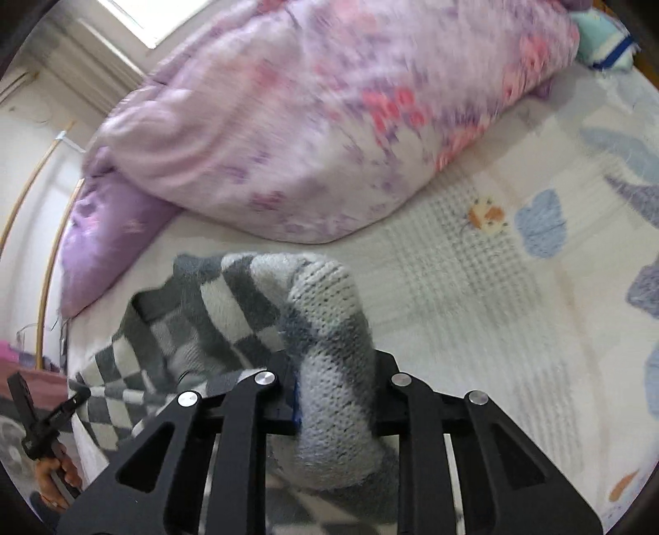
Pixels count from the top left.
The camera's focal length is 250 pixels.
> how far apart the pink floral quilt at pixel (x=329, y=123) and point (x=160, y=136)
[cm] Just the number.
29.6
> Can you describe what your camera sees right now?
A black gripper holds a grey and white checkered knit item over a bed with a patterned pale sheet, with floral bedding bunched up at the far side and another gripper visible at the left.
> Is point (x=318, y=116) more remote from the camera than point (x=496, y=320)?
Yes.
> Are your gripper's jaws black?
Yes, they're black.
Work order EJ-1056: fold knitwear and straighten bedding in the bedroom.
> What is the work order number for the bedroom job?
EJ-1056
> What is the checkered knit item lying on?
The checkered knit item is lying on a pale bed sheet with a printed pattern.
